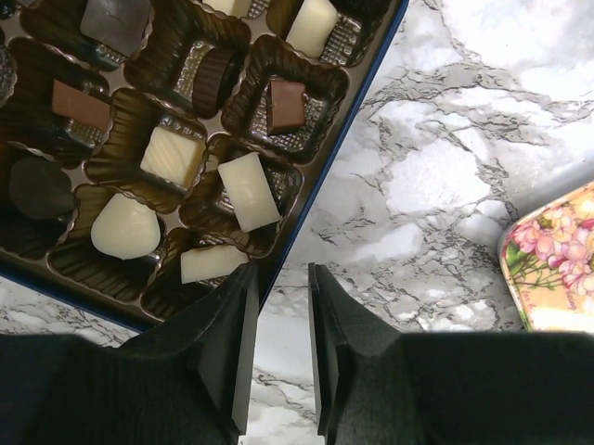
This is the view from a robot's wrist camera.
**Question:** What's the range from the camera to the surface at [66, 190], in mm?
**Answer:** 170 millimetres.

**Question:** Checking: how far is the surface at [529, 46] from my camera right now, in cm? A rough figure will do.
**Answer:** 19 centimetres.

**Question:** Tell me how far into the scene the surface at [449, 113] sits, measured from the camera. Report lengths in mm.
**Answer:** 199 millimetres.

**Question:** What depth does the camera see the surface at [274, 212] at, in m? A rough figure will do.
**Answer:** 0.18 metres.

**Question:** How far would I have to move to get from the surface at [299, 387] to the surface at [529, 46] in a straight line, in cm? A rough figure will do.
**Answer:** 23 centimetres.

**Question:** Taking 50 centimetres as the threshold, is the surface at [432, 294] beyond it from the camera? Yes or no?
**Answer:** No.

